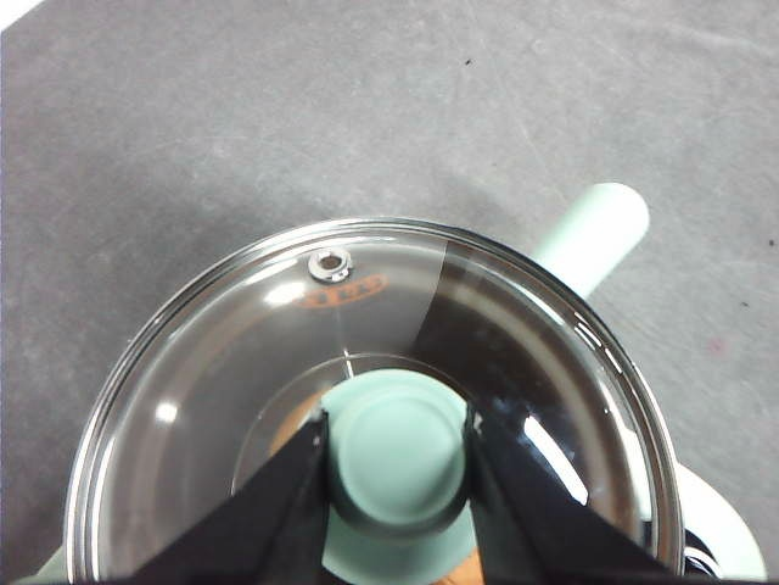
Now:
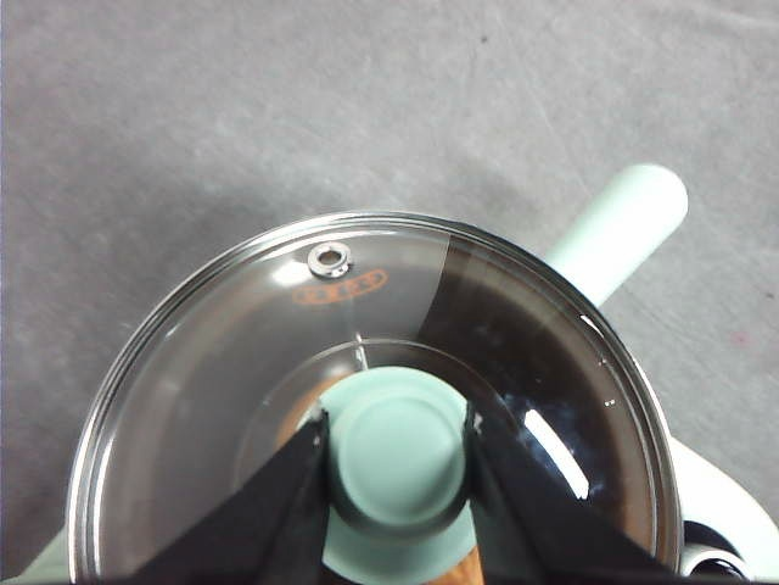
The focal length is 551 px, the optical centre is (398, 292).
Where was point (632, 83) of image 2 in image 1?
[610, 101]
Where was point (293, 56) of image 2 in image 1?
[286, 81]
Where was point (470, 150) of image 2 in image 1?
[455, 168]
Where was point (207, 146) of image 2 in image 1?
[204, 168]
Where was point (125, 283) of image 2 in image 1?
[127, 300]
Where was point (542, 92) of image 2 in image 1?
[524, 111]
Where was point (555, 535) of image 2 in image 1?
on the gripper
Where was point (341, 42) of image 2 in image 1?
[331, 66]
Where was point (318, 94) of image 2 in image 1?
[310, 117]
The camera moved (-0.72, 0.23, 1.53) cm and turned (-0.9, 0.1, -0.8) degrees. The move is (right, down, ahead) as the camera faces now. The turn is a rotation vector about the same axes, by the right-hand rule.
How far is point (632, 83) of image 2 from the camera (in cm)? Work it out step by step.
In image 1: (610, 101)
Lens distortion: small
Without the rotation = (610, 101) rotated by (0.9, -0.1, 0.8) degrees = (613, 94)
Parallax in x = 613 - 632 = -19 px
Pixels from centre = 613 - 398 = 215 px
Depth = (focal length · move right - pixels from centre · move ahead) / parallax = (551 · (-0.72) - 215 · 1.53) / (-19) = (-396.72 - 328.95) / (-19) = -725.67 / (-19) = 38.2 cm
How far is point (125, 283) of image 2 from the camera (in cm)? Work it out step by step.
In image 1: (127, 300)
Lens distortion: small
Without the rotation = (127, 300) rotated by (0.9, -0.1, 0.8) degrees = (126, 288)
Parallax in y = 288 - 283 = 5 px, too small to triangulate
Estimated depth ≈ 31.4 cm
